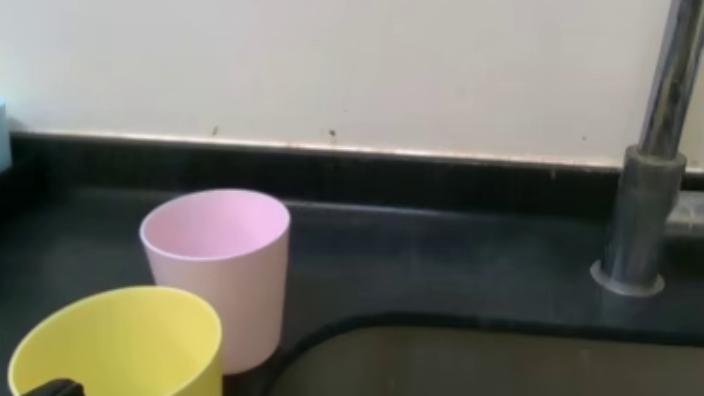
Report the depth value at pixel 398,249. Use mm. That's 444 mm.
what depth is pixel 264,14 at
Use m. Its depth is about 0.468 m.
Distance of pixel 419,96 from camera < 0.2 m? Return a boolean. False
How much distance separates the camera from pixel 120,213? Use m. I'd say 0.495 m.
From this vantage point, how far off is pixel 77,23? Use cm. 49.3 cm.
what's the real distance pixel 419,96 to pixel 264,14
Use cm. The distance is about 13.2 cm.
